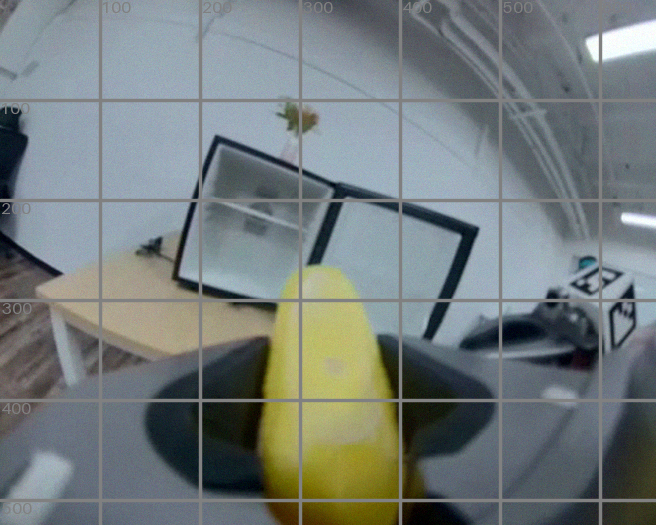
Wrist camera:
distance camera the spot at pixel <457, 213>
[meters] About 1.645 m.
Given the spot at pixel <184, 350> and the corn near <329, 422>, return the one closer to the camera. The corn near <329, 422>.
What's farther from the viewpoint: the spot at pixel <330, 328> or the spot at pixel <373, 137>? The spot at pixel <373, 137>.
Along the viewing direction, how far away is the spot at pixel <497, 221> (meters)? About 1.866 m.
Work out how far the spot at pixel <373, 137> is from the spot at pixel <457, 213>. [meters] About 1.014 m.
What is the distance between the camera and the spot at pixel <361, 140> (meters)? About 1.257 m.
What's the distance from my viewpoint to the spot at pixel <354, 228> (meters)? About 0.576 m.
